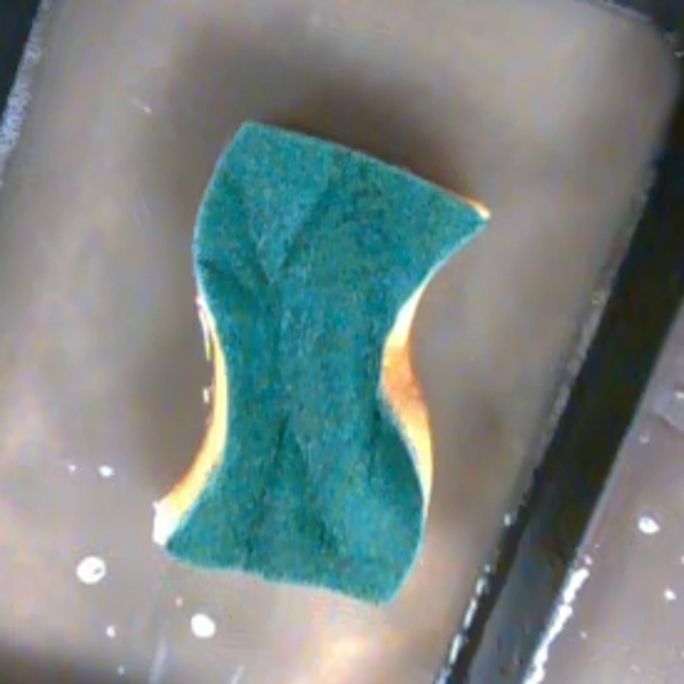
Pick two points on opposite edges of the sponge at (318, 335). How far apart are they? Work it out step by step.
Real span ≈ 11.5 cm
Edges: (269, 580), (356, 151)
Apparent span = √((356 - 269)² + (580 - 151)²) = 438 px
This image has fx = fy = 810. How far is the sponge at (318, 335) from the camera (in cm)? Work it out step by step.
Depth = focal length × real span / apparent span = 810 × 11.5 / 438 = 21.3 cm
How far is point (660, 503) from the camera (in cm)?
25.2
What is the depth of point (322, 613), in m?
0.248
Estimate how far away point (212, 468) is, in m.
0.209
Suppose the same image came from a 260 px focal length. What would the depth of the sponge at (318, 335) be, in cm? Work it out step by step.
Depth = focal length × real span / apparent span = 260 × 11.5 / 438 = 6.8 cm
